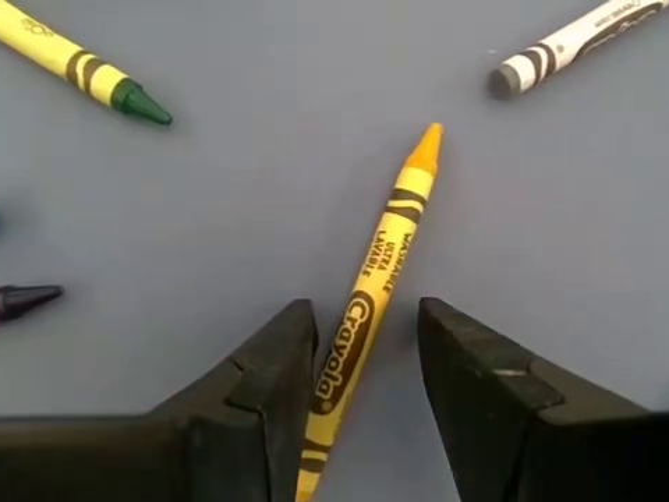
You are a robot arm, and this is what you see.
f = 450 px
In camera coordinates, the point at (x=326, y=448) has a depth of 0.098m.
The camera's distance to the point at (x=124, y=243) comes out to 0.098m.
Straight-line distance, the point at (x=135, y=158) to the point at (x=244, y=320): 0.044m.
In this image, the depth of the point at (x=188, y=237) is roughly 0.100m.
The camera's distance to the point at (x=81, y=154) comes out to 0.098m.
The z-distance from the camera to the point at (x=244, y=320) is 0.100m.
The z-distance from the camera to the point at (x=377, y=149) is 0.105m.
